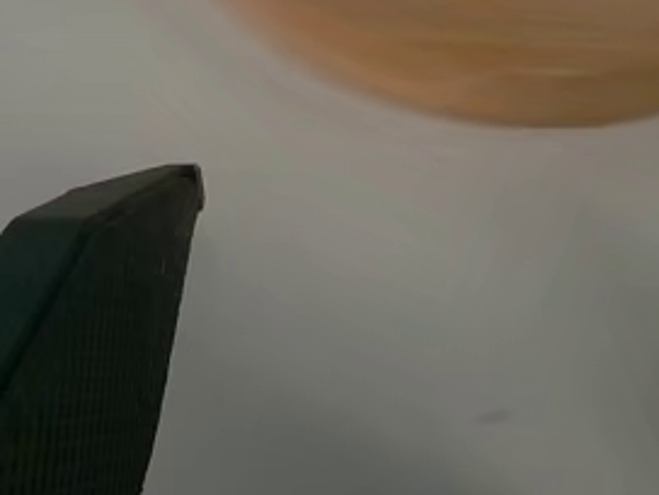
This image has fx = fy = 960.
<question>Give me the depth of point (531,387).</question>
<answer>Around 129 millimetres</answer>
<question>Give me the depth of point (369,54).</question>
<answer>Around 164 millimetres</answer>
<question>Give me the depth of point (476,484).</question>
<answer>Around 121 millimetres</answer>
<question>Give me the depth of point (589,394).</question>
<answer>Around 128 millimetres</answer>
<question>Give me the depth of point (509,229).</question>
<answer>Around 150 millimetres</answer>
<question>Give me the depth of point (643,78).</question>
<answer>Around 161 millimetres</answer>
